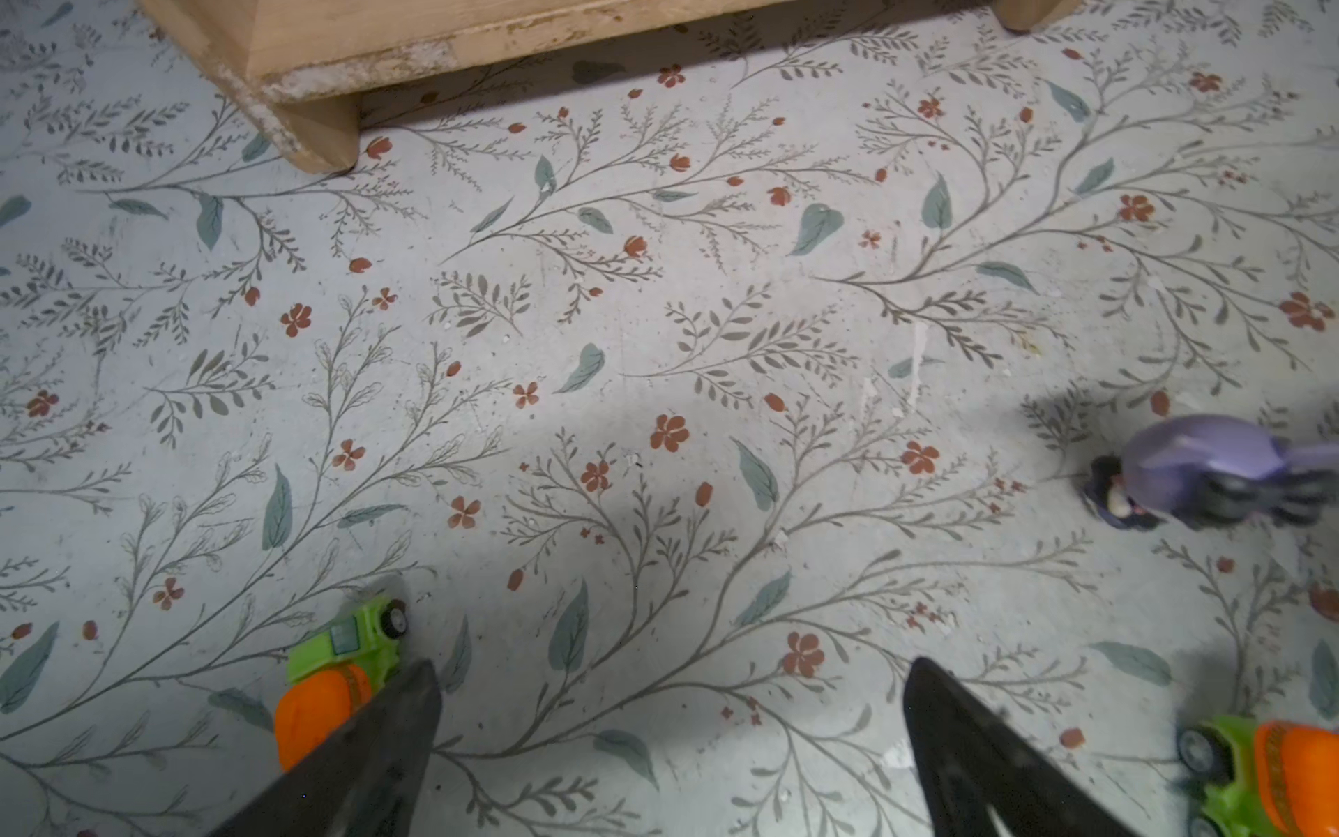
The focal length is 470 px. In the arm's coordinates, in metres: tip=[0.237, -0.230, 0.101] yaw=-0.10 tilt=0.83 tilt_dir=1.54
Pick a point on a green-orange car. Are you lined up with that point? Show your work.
Green-orange car: at (340, 653)
Going straight down, the gripper lands at: (684, 652)
Gap right in the picture ≈ -0.117 m
Gap up in the picture ≈ 0.002 m
Picture right, in the arm's axes = (cos(yaw), sin(yaw)) = (cos(-0.10), sin(-0.10)) = (0.995, -0.100)
Picture up, in the arm's axes = (-sin(yaw), cos(yaw)) = (0.100, 0.995)
Move = gap right * picture right + gap up * picture up = -0.117 * (0.995, -0.100) + 0.002 * (0.100, 0.995) = (-0.116, 0.014) m
New position = tip + move = (0.237, -0.230) + (-0.116, 0.014) = (0.121, -0.216) m
Distance to move = sqrt((-0.116)^2 + 0.014^2) = 0.117 m
Lined up (within 0.02 m)? 0.117 >= 0.02, so no
